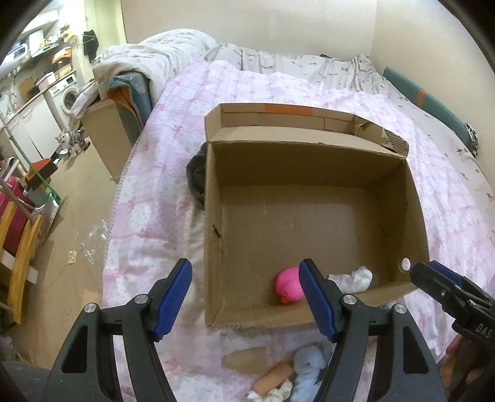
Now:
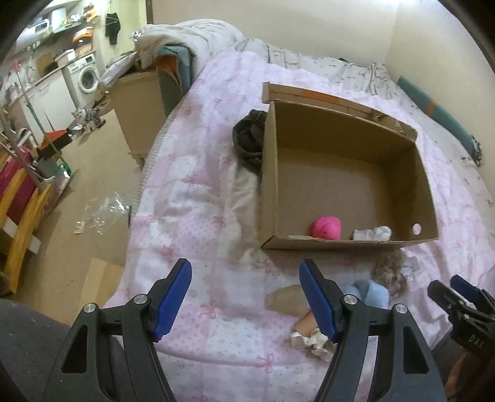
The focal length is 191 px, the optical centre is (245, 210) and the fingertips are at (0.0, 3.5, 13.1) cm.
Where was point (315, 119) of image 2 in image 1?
[269, 154]
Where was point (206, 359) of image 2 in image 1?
out of view
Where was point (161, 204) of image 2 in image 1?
[123, 259]
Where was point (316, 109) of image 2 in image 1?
[266, 143]
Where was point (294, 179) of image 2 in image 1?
[252, 226]
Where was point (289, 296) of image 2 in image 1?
[247, 358]
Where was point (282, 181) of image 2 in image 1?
[235, 232]
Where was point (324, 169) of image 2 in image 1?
[291, 206]
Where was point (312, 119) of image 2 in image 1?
[265, 155]
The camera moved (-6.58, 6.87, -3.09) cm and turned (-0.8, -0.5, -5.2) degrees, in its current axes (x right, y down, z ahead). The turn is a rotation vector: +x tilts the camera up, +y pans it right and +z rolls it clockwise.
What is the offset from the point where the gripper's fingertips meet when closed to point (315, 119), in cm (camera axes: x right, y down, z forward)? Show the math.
Same point in image 1: (269, 154)
Lens distortion: too large to triangulate
Depth ~ 24.4 cm
Right of the camera ~ 10.3 cm
Down from the camera ~ -13.4 cm
Offset = (right, down, depth) - fingertips = (10.3, -13.4, 24.4) - (0.0, 3.5, 13.1) = (10.3, -16.9, 11.3) cm
Is that point where the fingertips would close? no
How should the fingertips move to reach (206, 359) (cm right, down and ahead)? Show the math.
Same point in image 1: out of view, so can't triangulate
Depth ~ 15.4 cm
Right of the camera ~ -4.1 cm
Down from the camera ~ 15.9 cm
Offset = (right, down, depth) - fingertips = (-4.1, 15.9, 15.4) - (0.0, 3.5, 13.1) = (-4.1, 12.4, 2.3) cm
Is that point where the fingertips would close? no
